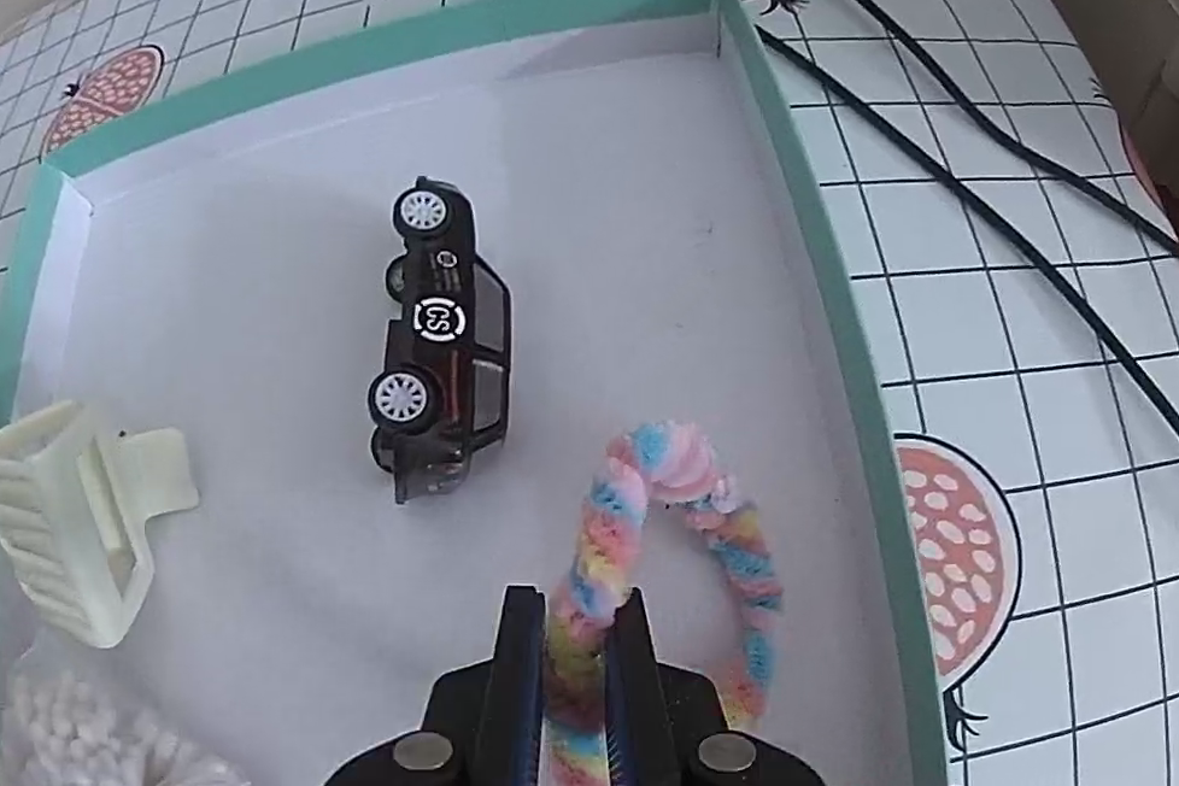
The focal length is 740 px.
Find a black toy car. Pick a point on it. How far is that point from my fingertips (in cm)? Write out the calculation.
Where the fingertips would meet: pixel (564, 621), depth ≈ 12.9 cm
Black toy car: pixel (439, 398), depth ≈ 13.7 cm
Ahead = object depth - fingertip depth = 13.7 - 12.9 = 0.8 cm
Right of the fingertips ≈ -2.3 cm
Down from the fingertips ≈ -4.0 cm
Distance = √(ahead² + right² + down²) = √(0.8² + (-2.3)² + (-4.0)²) = 4.7 cm
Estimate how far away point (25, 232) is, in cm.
18.5
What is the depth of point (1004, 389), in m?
0.15
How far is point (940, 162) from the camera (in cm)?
16.8
